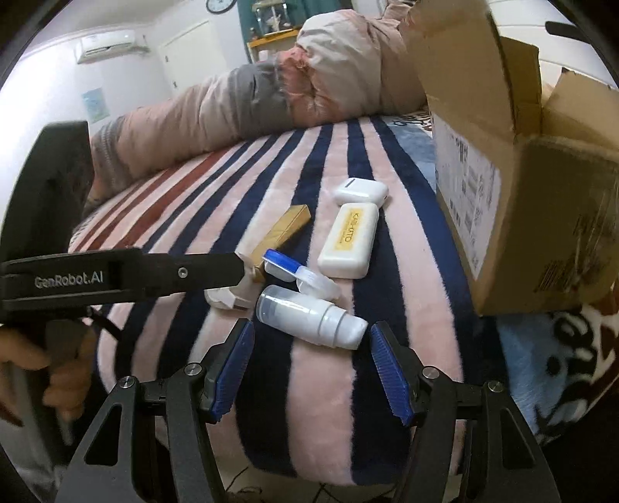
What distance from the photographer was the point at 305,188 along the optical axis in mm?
280

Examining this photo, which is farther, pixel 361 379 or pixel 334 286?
pixel 334 286

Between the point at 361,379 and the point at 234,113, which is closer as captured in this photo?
the point at 361,379

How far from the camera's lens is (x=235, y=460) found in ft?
0.29

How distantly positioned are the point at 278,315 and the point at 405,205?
0.537 ft

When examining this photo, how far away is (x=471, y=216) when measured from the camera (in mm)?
117

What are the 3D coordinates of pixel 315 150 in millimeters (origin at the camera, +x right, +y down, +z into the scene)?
(12, -203, 392)

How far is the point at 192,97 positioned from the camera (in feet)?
1.58

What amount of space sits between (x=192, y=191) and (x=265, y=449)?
0.41m

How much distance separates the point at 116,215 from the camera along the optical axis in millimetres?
434

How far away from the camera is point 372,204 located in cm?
20.2

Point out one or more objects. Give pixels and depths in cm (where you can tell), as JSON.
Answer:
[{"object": "rolled duvet", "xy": [270, 92], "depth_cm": 48.4}, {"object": "white pump bottle", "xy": [309, 315], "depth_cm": 12.6}, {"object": "yellow label", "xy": [348, 240], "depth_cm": 17.0}, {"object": "gold stick box", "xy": [284, 230], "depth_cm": 19.8}, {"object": "white earbud case", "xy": [359, 191], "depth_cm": 22.0}, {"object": "open cardboard box", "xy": [514, 185]}]

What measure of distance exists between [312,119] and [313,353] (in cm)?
59.5

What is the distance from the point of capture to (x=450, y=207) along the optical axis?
0.16 metres

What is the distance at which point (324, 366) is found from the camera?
123 millimetres

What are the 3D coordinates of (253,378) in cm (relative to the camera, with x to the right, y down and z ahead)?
(-3.2, 6.7, 12.4)

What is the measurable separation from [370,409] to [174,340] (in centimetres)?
14.3

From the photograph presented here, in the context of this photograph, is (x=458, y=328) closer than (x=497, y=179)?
No
